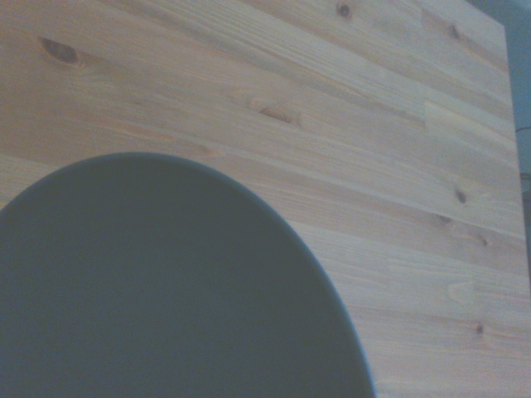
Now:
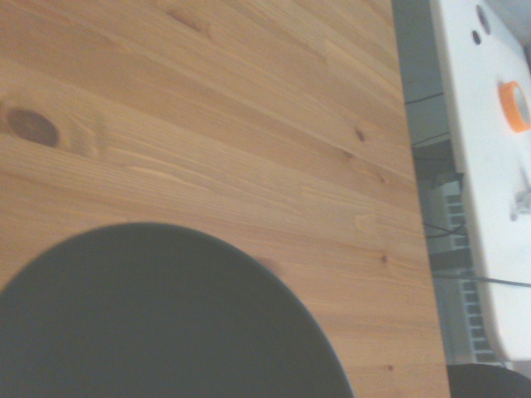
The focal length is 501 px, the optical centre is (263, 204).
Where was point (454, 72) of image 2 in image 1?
out of view
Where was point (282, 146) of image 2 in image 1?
[369, 220]
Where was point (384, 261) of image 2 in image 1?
[479, 332]
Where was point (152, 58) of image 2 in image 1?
[243, 156]
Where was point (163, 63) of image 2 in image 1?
[252, 159]
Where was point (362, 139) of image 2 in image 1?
[463, 200]
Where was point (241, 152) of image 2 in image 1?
[325, 233]
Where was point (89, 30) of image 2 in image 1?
[188, 141]
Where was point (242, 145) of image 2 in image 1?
[327, 225]
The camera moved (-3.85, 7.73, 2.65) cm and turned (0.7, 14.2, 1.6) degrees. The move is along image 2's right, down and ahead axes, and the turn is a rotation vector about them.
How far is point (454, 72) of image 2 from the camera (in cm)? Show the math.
Match in image 1: out of view, so can't triangulate
Depth ≈ 88.3 cm
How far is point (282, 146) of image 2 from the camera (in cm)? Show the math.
Match in image 1: (369, 220)
Lens distortion: small
Without the rotation = (369, 220) rotated by (-0.7, -14.2, -1.6) degrees = (244, 225)
Shift in y = 225 - 146 = 79 px
Pixels from centre = 225 - 204 = 21 px
Depth = (focal length × move down - pixels from centre × move ahead) / shift = (501 × 7.73 - 21 × 2.65) / 79 = (3872.73 - 55.65) / 79 = 3817.08 / 79 = 48.3 cm
